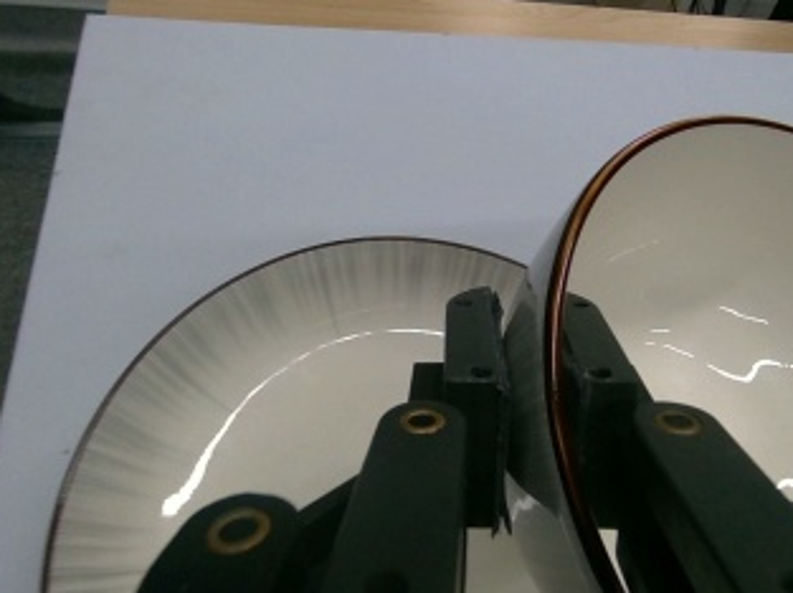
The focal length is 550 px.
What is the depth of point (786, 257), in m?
0.12
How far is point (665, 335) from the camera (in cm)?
14.7
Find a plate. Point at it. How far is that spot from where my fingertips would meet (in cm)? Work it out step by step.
Where the fingertips would meet: pixel (508, 341), depth ≈ 11.4 cm
Plate: pixel (241, 409), depth ≈ 17.9 cm
Ahead = object depth − fingertip depth = 17.9 − 11.4 = 6.5 cm
Right of the fingertips ≈ -8.1 cm
Down from the fingertips ≈ 2.7 cm
Straight-line distance = √(ahead² + right² + down²) = √(6.5² + (-8.1)² + 2.7²) = 10.7 cm
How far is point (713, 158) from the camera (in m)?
0.10
